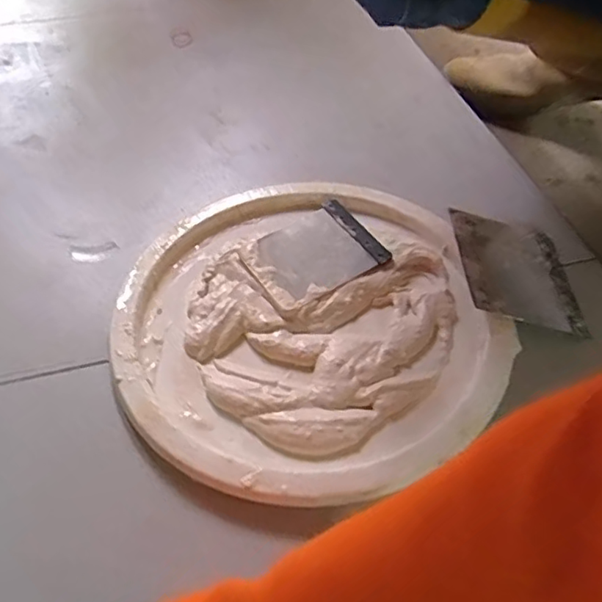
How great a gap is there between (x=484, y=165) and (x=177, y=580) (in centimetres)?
49.2

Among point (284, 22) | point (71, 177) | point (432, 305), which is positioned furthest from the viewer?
point (284, 22)

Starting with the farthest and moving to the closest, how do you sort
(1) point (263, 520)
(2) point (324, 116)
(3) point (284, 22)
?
(3) point (284, 22) > (2) point (324, 116) > (1) point (263, 520)

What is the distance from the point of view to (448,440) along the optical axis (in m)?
0.37

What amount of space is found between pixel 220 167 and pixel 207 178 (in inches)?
0.86

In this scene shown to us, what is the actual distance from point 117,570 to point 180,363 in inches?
5.59

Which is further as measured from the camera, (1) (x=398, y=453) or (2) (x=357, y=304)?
(2) (x=357, y=304)

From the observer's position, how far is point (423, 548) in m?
0.18

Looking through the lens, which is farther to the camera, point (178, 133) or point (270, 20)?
point (270, 20)

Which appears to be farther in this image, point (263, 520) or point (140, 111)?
point (140, 111)

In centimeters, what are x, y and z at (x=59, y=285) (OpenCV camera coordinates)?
(-20.2, -1.3, 48.1)

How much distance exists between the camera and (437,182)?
59.1cm

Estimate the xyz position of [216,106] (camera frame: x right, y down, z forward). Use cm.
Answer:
(-9.6, -22.1, 65.6)

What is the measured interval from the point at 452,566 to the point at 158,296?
1.145 ft

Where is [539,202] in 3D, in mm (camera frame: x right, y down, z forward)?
(242, -99, 585)

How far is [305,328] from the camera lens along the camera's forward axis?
441mm

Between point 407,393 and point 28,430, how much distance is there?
0.871 feet

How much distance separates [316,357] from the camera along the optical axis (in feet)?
1.39

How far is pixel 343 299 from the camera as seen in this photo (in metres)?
0.46

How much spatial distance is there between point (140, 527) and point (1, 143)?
1.492 ft

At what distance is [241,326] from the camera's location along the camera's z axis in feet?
1.44

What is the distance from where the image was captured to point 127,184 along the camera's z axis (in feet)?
1.86

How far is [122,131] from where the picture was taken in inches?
24.90
